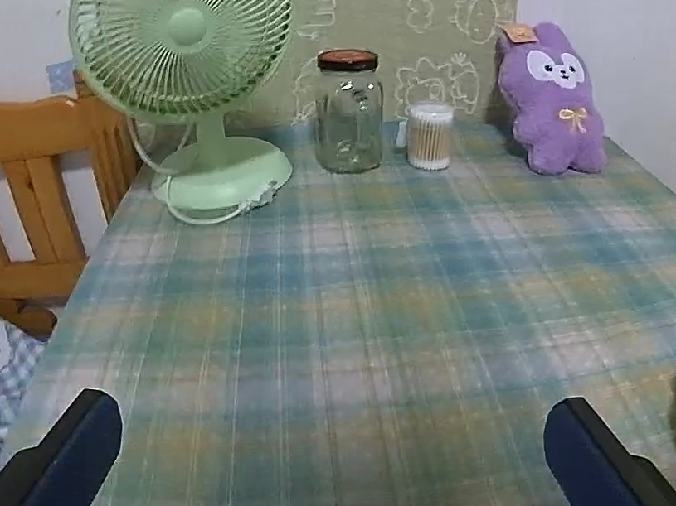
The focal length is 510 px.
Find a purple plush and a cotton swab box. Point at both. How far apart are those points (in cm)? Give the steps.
Purple plush: at (557, 105), depth ≈ 58.3 cm
Cotton swab box: at (429, 136), depth ≈ 59.2 cm
Offset in the image plane ≈ 17.6 cm
Depth offset = 59.2 - 58.3 = 0.9 cm
Total distance = √(offset in the image plane² + depth offset²) = √(17.6² + 0.9²) = 17.6 cm
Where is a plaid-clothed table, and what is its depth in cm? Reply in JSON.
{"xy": [367, 333], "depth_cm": 39.4}
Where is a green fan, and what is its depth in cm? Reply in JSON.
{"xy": [184, 43], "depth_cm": 40.3}
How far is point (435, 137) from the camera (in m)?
0.592
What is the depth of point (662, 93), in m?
0.708
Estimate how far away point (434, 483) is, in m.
0.286
